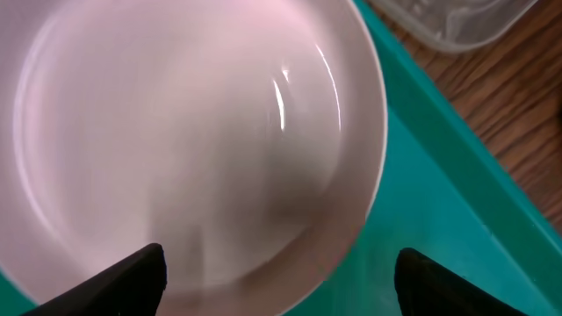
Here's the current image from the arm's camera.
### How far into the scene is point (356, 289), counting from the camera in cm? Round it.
Roughly 15 cm.

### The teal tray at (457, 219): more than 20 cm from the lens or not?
no

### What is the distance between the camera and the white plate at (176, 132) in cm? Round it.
The depth is 15 cm.

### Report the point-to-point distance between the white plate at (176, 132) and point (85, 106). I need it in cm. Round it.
About 5 cm apart.

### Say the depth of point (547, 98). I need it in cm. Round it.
Depth: 14 cm.

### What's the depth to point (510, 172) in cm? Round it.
Roughly 14 cm.

